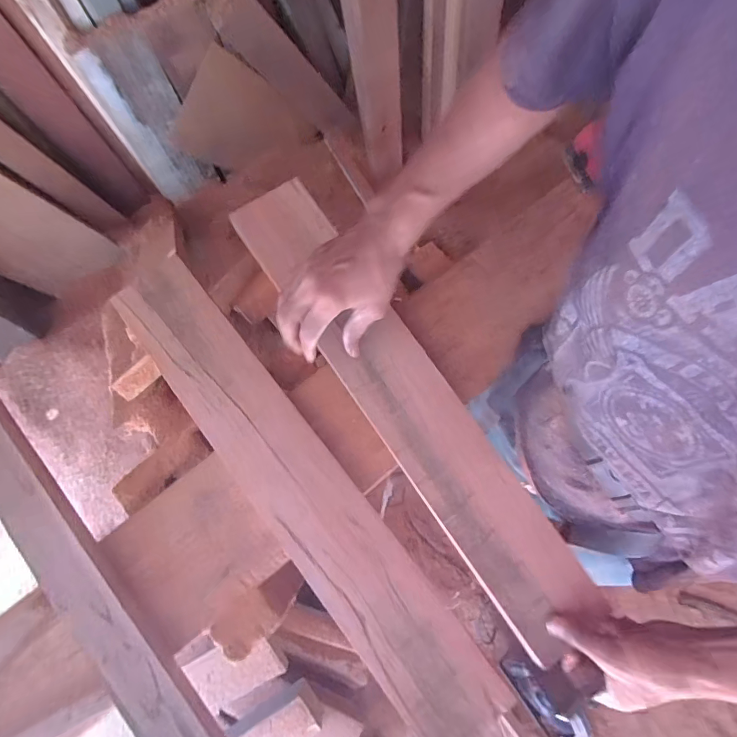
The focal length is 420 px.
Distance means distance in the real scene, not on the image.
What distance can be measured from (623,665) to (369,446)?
323 mm

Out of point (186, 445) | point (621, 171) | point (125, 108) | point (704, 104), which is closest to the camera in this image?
point (704, 104)

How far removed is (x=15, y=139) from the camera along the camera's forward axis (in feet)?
2.676

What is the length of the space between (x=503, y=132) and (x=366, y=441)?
35.2 cm

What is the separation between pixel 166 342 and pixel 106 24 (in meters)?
0.757

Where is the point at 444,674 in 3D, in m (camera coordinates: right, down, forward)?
(0.078, 0.312, 0.429)

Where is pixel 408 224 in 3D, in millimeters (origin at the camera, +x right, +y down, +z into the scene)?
(36, -130, 380)

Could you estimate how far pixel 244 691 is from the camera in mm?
811

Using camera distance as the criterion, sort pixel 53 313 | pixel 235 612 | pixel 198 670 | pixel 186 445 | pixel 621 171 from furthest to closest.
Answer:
pixel 53 313, pixel 198 670, pixel 186 445, pixel 235 612, pixel 621 171

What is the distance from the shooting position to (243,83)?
1055 millimetres

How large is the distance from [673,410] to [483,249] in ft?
1.201

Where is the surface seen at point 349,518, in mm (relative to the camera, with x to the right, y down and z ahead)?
(-21, 167, 467)

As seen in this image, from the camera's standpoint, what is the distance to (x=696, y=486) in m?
0.276

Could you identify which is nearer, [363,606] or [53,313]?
[363,606]

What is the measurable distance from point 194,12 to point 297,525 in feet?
3.416

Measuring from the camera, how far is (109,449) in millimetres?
1013

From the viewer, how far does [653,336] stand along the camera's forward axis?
9.24 inches

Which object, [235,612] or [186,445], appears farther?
[186,445]

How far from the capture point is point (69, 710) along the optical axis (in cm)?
41.8

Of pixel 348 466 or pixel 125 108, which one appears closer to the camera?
pixel 348 466

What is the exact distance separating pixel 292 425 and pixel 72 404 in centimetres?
80.8

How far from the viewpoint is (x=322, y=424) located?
0.526m

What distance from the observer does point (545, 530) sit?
472 mm
